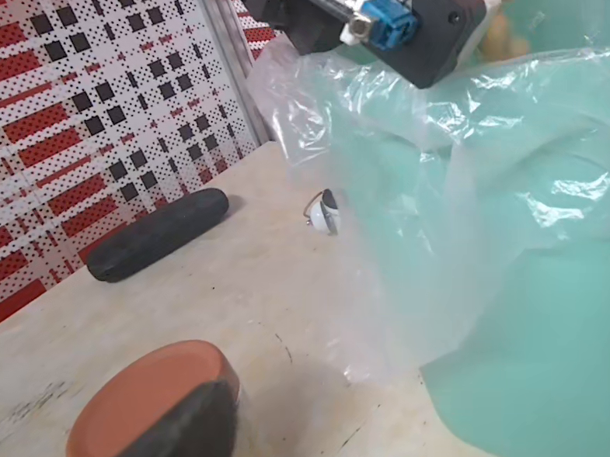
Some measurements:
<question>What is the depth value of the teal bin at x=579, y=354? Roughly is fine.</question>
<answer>Roughly 24 cm</answer>
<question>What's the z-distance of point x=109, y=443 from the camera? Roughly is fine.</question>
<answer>Roughly 34 cm</answer>
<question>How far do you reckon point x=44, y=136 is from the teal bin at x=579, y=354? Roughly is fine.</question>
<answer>Roughly 76 cm</answer>
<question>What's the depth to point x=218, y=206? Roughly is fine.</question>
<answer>Roughly 78 cm</answer>
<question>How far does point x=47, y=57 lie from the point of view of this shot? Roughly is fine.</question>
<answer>Roughly 80 cm</answer>
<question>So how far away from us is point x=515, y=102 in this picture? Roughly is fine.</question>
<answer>Roughly 17 cm</answer>
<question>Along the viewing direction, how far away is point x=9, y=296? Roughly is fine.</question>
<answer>Roughly 84 cm</answer>
